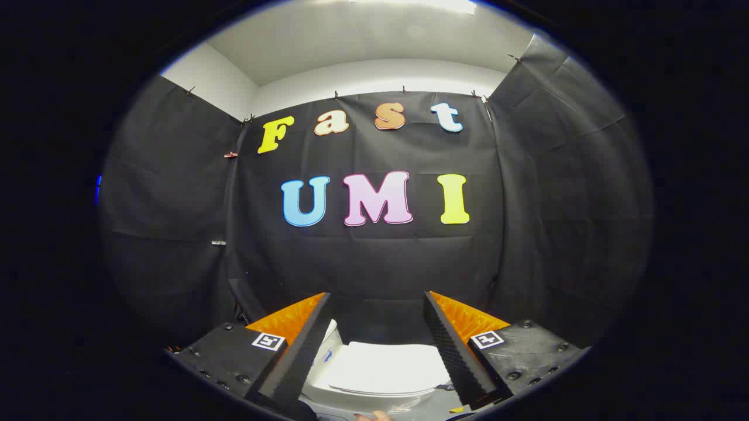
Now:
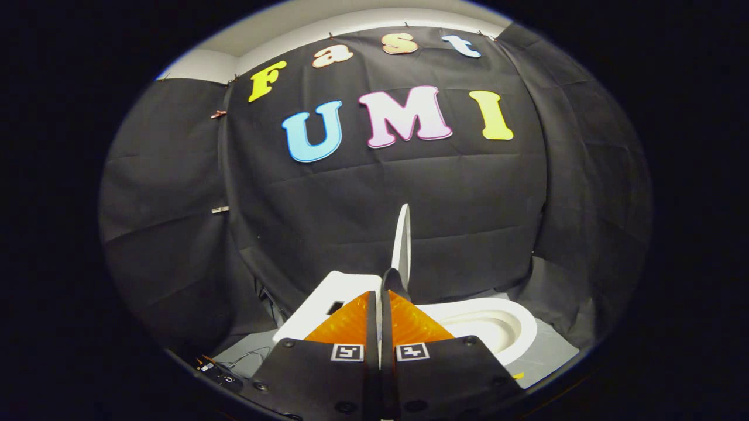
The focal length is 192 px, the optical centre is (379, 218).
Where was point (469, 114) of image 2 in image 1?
[432, 199]
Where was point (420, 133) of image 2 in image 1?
[386, 217]
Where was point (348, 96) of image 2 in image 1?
[336, 172]
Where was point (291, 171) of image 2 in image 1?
[282, 229]
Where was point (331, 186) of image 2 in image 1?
[310, 249]
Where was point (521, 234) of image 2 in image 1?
[468, 301]
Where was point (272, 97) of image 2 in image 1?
[277, 156]
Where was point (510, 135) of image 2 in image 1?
[466, 219]
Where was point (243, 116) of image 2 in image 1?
[251, 167]
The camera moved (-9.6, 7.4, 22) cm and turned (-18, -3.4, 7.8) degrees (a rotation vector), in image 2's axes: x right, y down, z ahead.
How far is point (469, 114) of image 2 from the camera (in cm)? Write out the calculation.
In image 1: (432, 199)
Lens distortion: too large to triangulate
Estimated depth ≈ 64.9 cm
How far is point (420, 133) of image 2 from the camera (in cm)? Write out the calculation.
In image 1: (386, 217)
Lens distortion: too large to triangulate
Estimated depth ≈ 68.5 cm
